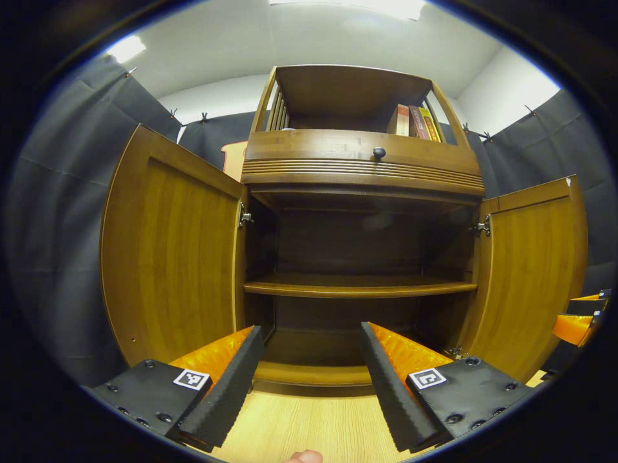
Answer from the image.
Operator: Estimate the true distance between pixel (156, 181) and pixel (266, 105). No need to be exact. Answer in a sentence.
Robot: The distance separating pixel (156, 181) and pixel (266, 105) is roughly 497 mm.
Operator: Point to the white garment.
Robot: I can't find the white garment in this picture.
Operator: From where the camera stands, is the cabinet at pixel (358, 168) or pixel (246, 345) closer? Answer in a sentence.
Robot: Measured from the camera, the closer of the cabinet at pixel (358, 168) and pixel (246, 345) is pixel (246, 345).
Operator: Give the depth of pixel (216, 375) relative to the camera. No need to be exact. Answer in a sentence.
Robot: The photo places pixel (216, 375) at a depth of 71 mm.
